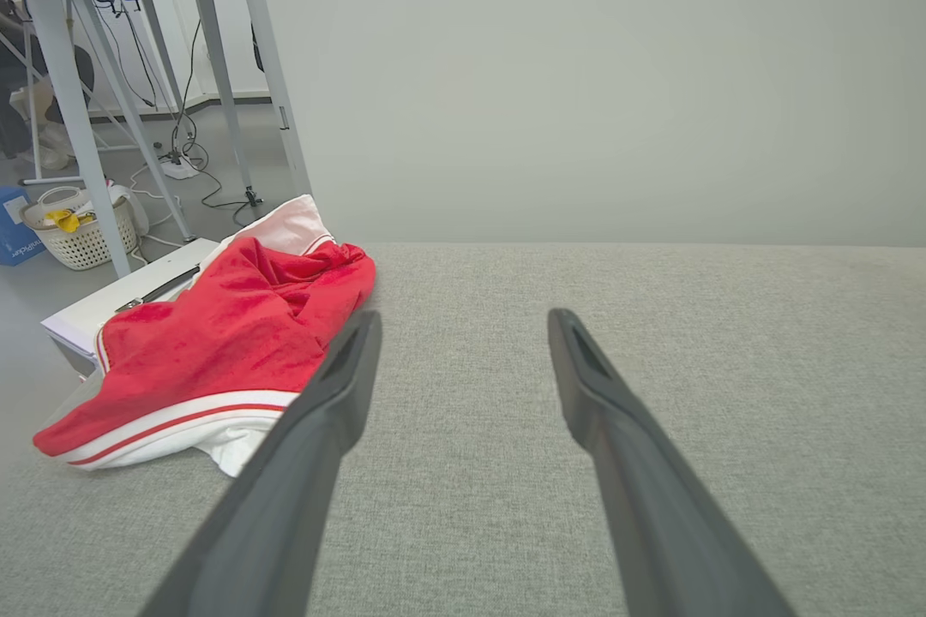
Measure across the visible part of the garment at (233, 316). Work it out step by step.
Real span: about 23.5 cm
Endpoints: (120, 465), (316, 208)
Span in pixels = sqrt((316 - 120)^2 + (465 - 208)^2) = 323 px
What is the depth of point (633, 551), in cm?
6.2
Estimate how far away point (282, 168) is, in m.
1.56
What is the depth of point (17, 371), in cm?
78.7
